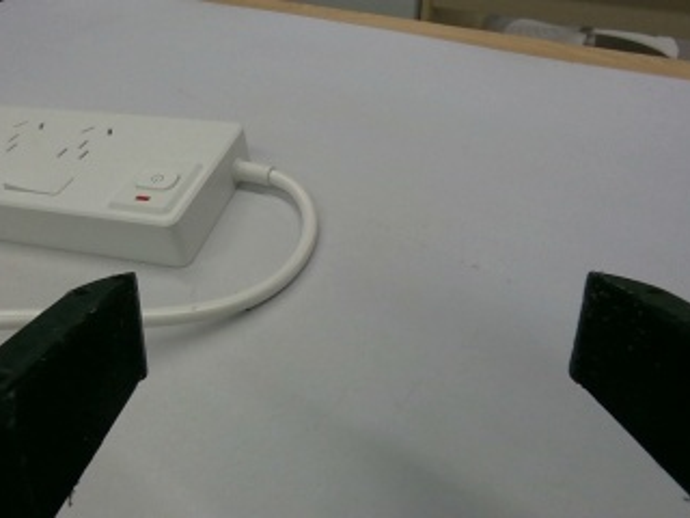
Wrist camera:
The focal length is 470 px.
In terms of distance to the camera, which is greater: the spot at pixel <408, 292> or the spot at pixel <348, 383>?

The spot at pixel <408, 292>, it's more distant.

Where along the depth axis is the spot at pixel <311, 475>, counting from the camera (millimeters)?

I'd estimate 138 millimeters.

Work out how far the spot at pixel <406, 240> is from the camera's viewpoint. Use millimeters.

Somewhere near 212 millimeters.

please estimate depth for the spot at pixel <440, 285>
Use millimeters.

Roughly 192 millimeters.

